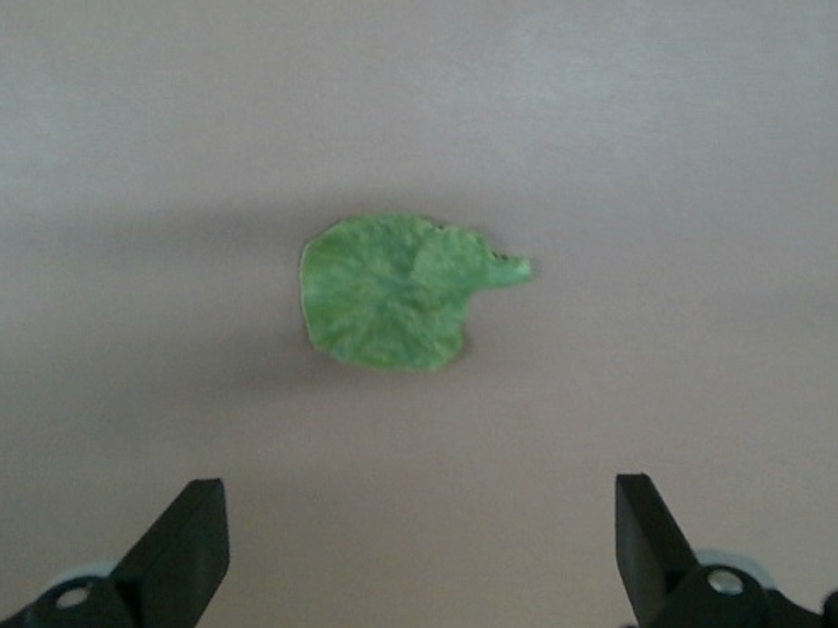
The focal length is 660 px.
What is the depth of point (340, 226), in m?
0.419
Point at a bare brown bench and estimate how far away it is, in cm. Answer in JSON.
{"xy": [736, 57], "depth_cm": 40.4}
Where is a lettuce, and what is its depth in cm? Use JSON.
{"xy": [391, 294], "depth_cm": 42.6}
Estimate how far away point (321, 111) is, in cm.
41.1
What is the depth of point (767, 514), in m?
0.454
